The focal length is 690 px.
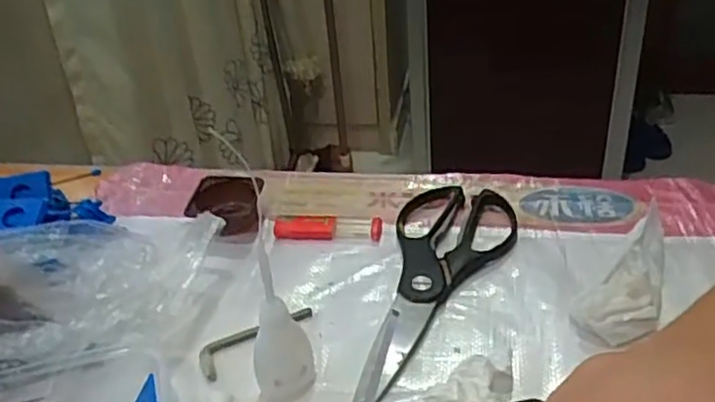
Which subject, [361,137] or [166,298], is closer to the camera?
[166,298]

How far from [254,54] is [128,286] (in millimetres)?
1304

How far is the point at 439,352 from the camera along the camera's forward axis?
1.392ft

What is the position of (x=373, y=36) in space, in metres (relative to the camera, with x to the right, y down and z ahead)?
(0.046, -0.474, 1.991)

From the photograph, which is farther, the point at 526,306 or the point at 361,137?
the point at 361,137

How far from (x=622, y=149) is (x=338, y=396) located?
2.09m

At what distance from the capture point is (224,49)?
4.968ft

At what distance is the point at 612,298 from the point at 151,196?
385 millimetres

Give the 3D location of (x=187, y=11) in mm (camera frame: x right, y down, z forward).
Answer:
(-327, -365, 1326)

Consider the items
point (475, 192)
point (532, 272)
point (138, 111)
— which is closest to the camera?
point (532, 272)

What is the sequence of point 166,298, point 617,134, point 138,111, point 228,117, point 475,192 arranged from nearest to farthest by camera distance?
point 166,298 < point 475,192 < point 138,111 < point 228,117 < point 617,134

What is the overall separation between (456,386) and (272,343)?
0.10m

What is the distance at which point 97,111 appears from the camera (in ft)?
3.64

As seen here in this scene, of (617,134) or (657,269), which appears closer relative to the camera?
(657,269)

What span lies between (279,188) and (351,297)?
159mm

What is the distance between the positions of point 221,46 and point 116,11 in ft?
1.47

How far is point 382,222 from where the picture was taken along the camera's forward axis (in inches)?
21.13

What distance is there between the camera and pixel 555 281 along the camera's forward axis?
1.552 ft

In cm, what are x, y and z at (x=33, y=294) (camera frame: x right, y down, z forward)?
(-22.2, 6.4, 47.4)

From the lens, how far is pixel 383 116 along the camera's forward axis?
7.507 feet

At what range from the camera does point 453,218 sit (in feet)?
1.75

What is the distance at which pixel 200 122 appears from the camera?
1.42 metres

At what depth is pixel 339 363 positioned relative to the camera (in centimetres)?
42.9
